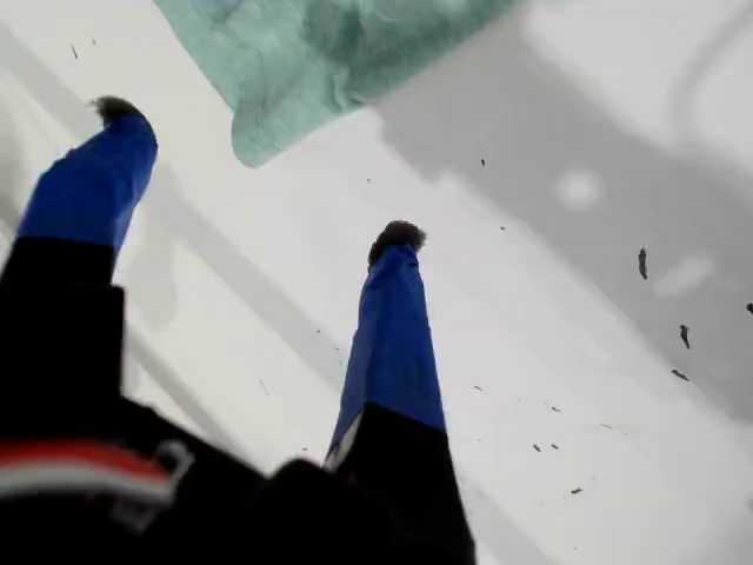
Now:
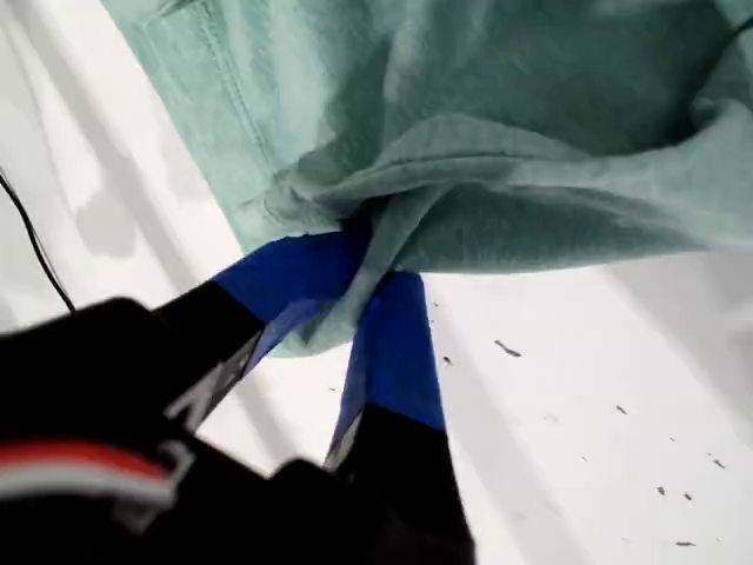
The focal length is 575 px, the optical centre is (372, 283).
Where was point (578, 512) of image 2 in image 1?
[501, 477]
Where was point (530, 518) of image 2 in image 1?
[474, 499]
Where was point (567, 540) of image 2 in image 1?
[509, 510]
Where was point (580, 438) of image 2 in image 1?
[466, 404]
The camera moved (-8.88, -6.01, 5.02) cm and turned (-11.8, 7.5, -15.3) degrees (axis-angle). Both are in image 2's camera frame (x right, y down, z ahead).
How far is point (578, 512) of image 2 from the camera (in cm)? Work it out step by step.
In image 1: (501, 477)
Lens distortion: small
Without the rotation = (501, 477) rotated by (11.8, -7.5, 15.3) degrees = (383, 367)
Shift in x = 383 - 578 = -195 px
Pixels from centre = 383 - 372 = 11 px
Depth = (focal length × move right - pixels from centre × move ahead) / shift = (575 × (-8.88) - 11 × 5.02) / (-195) = (-5106 - 55.22) / (-195) = -5161.22 / (-195) = 26.5 cm
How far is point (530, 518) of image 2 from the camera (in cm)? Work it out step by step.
In image 1: (474, 499)
Lens distortion: small
Without the rotation = (474, 499) rotated by (11.8, -7.5, 15.3) degrees = (353, 380)
Shift in x = 353 - 530 = -177 px
Pixels from centre = 353 - 372 = -19 px
Depth = (focal length × move right - pixels from centre × move ahead) / shift = (575 × (-8.88) - (-19) × 5.02) / (-177) = (-5106 - (-95.38)) / (-177) = -5010.62 / (-177) = 28.3 cm
